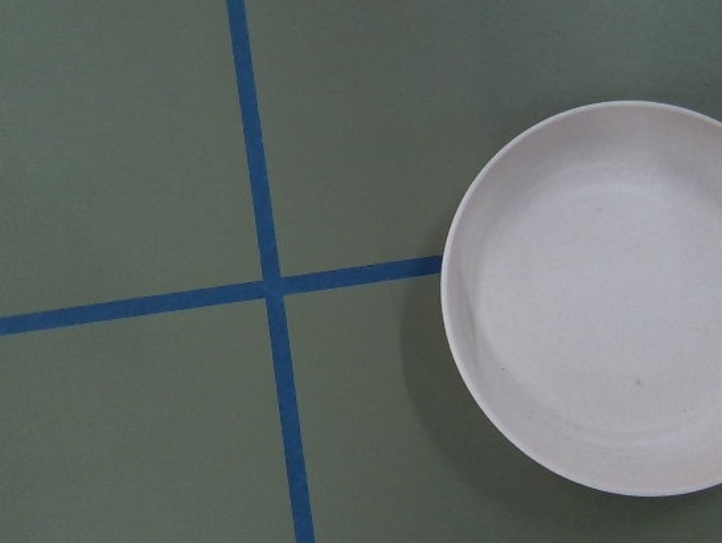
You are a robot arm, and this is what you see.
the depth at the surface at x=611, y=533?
about 32.4 cm
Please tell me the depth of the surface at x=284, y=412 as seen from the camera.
about 33.0 cm
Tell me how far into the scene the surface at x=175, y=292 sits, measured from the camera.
about 33.7 cm
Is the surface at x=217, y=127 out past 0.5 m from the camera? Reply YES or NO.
NO
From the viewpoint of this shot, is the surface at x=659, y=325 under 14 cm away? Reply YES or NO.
NO
